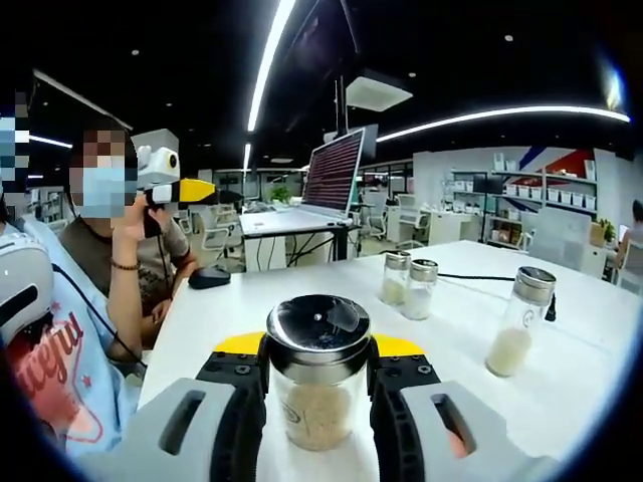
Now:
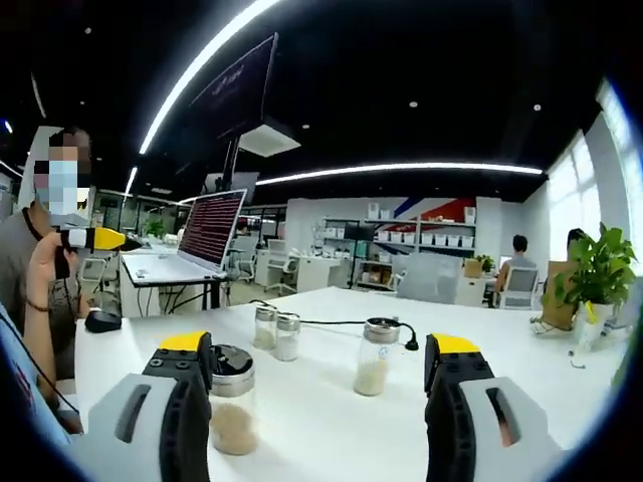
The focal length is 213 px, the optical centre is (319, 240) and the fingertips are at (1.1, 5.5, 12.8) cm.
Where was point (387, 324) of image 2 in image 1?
[542, 277]
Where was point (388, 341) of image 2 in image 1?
[540, 301]
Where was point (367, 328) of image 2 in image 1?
[519, 280]
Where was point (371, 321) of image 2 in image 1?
[524, 271]
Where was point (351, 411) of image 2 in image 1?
[480, 393]
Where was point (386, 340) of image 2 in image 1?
[539, 299]
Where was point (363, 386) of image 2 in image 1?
[497, 361]
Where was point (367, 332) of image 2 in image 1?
[519, 285]
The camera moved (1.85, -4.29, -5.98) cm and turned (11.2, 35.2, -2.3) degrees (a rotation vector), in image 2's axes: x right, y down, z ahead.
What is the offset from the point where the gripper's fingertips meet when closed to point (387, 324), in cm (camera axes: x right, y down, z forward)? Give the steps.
In image 1: (542, 277)
Lens distortion: too large to triangulate
Depth ≈ 27.7 cm
Right of the camera ≈ 9.8 cm
Down from the camera ≈ 12.0 cm
From the fingertips = (right, down, depth) - fingertips = (9.8, 12.0, 27.7) - (1.1, 5.5, 12.8) = (8.7, 6.5, 14.9) cm
Between the fingers? no
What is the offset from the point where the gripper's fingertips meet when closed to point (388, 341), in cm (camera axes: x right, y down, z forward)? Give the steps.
In image 1: (540, 301)
Lens distortion: too large to triangulate
Depth ≈ 25.9 cm
Right of the camera ≈ 9.5 cm
Down from the camera ≈ 14.0 cm
From the fingertips = (right, down, depth) - fingertips = (9.5, 14.0, 25.9) - (1.1, 5.5, 12.8) = (8.4, 8.5, 13.1) cm
Between the fingers? no
